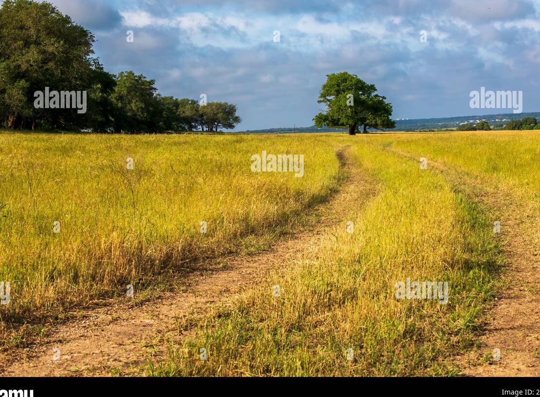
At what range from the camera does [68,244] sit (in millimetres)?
5818

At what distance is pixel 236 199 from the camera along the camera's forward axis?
927 cm

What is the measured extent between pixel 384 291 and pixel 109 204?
5749mm

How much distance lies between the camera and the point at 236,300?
4.73 m

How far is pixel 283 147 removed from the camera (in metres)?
24.8

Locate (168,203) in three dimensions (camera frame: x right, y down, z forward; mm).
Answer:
(-2063, 92, 8754)

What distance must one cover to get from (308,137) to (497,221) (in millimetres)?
42986

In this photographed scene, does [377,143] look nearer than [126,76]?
Yes

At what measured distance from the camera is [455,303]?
15.5ft

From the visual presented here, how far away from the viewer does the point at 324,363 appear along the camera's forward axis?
3.41 m

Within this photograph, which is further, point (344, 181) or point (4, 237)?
point (344, 181)

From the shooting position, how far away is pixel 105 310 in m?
4.76

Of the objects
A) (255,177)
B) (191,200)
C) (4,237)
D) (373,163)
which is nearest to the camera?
(4,237)

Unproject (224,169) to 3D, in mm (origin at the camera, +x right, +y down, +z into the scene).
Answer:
(-1451, -913, 13546)

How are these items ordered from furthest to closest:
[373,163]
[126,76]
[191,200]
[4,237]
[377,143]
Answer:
[126,76] → [377,143] → [373,163] → [191,200] → [4,237]

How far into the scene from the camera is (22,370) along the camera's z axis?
3.55 m

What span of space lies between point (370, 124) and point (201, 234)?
6909 cm

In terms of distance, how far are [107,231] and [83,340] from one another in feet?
8.40

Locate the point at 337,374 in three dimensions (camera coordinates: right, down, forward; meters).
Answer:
(0.52, 1.35, 3.30)

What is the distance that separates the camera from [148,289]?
5.27m

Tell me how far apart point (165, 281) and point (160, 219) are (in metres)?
2.09

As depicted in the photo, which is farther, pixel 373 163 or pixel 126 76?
pixel 126 76

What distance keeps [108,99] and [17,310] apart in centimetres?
5301
